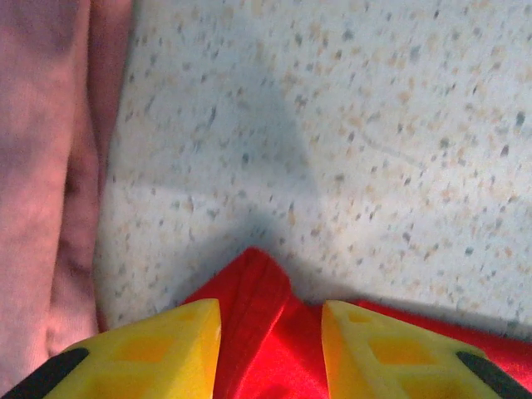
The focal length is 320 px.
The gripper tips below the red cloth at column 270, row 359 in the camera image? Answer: no
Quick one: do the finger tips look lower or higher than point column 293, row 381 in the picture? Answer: higher
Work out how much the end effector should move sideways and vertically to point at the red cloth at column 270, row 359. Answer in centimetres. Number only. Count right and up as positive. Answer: [+0.0, -5.0]
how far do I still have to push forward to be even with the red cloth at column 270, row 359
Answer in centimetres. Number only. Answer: 2.3
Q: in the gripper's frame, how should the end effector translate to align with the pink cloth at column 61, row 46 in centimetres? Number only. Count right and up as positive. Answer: [-5.9, +7.0]
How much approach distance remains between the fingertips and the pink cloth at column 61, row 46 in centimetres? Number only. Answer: 3.0
